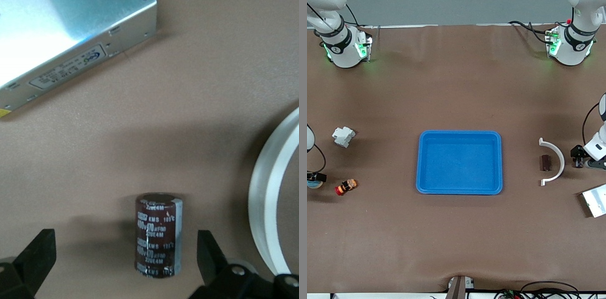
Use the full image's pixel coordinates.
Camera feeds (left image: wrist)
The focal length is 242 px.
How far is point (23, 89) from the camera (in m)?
0.14
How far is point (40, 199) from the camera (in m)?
0.17
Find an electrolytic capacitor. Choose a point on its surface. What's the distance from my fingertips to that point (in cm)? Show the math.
Where the fingertips would meet: at (126, 243), depth ≈ 16.4 cm
Electrolytic capacitor: at (157, 235), depth ≈ 14.6 cm
Forward = object depth - fingertip depth = 14.6 - 16.4 = -1.8 cm
Right of the fingertips ≈ 2.0 cm
Down from the fingertips ≈ -1.2 cm
Total distance = √(forward² + right² + down²) = √((-1.8)² + 2.0² + (-1.2)²) = 2.9 cm
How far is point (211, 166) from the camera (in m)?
0.17
